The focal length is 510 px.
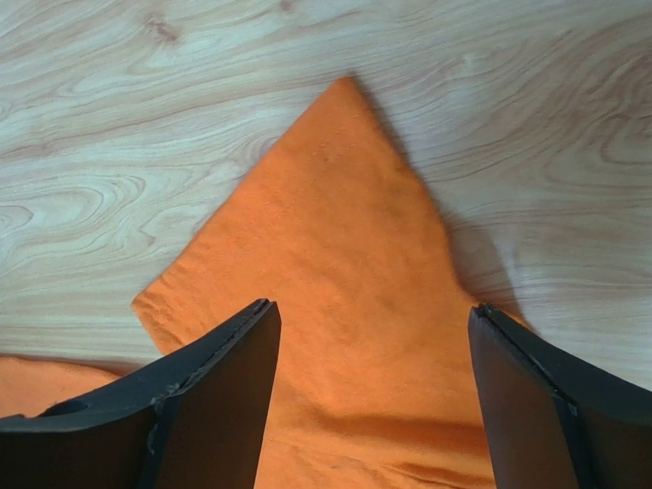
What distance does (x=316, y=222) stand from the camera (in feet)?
0.620

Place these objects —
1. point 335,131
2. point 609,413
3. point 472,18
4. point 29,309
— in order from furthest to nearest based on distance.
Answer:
point 29,309 → point 335,131 → point 472,18 → point 609,413

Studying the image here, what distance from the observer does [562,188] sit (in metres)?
0.143

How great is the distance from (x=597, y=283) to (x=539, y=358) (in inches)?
2.77

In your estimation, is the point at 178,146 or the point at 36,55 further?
the point at 36,55

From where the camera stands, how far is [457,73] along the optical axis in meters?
0.147

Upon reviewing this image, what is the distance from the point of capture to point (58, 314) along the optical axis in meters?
0.310

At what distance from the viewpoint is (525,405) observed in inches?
3.48

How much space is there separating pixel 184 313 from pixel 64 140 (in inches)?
3.88

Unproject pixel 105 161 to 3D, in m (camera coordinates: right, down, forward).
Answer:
(-0.099, -0.037, 0.240)

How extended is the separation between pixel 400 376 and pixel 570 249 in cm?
8.3

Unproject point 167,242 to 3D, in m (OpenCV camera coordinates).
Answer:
(-0.072, -0.001, 0.239)

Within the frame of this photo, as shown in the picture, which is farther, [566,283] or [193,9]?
[193,9]

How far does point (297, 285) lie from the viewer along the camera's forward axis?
0.673 feet

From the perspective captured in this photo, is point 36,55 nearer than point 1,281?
Yes

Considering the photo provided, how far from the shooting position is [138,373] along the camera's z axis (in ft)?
0.318

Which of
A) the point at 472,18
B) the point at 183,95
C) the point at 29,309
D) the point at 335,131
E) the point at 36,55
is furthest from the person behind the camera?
the point at 29,309

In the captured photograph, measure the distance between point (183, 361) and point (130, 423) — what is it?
0.034 m

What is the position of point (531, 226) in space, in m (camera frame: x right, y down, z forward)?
(0.064, -0.006, 0.152)

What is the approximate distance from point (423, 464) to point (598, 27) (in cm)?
17.0

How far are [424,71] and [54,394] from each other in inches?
12.61

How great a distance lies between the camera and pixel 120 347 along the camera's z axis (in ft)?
0.952

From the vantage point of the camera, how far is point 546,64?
0.135 m
